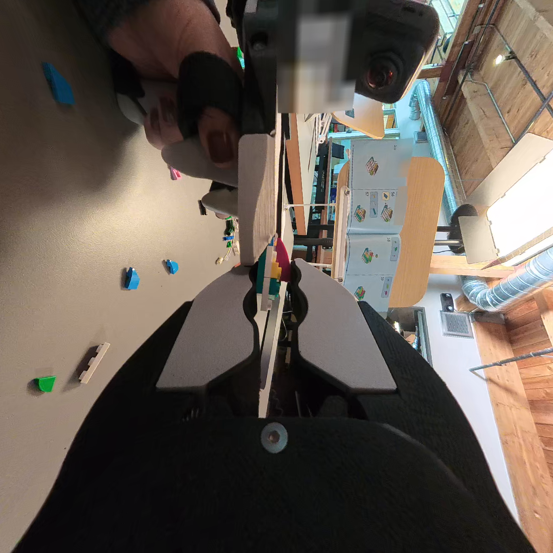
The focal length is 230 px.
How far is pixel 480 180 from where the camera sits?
413.3 cm

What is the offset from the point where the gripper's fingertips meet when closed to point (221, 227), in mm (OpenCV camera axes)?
(-73, -54, 160)

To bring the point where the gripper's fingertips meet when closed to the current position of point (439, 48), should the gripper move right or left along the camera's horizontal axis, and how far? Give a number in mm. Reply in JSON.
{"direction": "right", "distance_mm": 3250}

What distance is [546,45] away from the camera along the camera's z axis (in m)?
3.077

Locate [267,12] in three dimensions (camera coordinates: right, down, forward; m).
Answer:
(-0.004, -0.111, 0.097)

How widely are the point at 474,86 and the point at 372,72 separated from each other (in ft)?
21.328

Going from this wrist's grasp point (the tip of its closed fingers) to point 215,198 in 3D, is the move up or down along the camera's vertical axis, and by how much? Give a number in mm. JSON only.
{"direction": "up", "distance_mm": 46}

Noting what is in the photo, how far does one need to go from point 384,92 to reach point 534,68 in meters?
5.474

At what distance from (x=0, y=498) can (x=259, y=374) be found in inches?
5.65

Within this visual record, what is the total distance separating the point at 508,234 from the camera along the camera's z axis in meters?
0.652

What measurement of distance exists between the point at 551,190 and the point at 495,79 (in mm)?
5681

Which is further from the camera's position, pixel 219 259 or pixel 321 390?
pixel 219 259

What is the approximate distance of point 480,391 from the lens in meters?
3.177

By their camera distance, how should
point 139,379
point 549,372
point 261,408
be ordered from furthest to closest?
point 549,372 > point 261,408 > point 139,379

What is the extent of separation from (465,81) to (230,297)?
6.780 meters

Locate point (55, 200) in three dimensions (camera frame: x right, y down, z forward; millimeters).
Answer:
(-116, -40, 122)

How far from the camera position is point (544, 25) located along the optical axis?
110.94 inches

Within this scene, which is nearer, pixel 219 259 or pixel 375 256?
pixel 219 259

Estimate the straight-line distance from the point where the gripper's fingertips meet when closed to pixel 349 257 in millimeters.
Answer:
416

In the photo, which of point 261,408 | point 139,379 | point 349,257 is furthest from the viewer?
point 261,408

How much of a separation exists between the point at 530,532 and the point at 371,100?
4439 millimetres

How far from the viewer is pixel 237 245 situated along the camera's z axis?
34.6 cm

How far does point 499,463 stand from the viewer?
2807 mm

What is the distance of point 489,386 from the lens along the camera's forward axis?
314.7 cm

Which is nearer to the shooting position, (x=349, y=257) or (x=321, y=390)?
(x=321, y=390)

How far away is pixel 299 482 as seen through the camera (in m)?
0.043

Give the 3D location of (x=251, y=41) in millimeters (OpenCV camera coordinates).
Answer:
(-11, -99, 97)
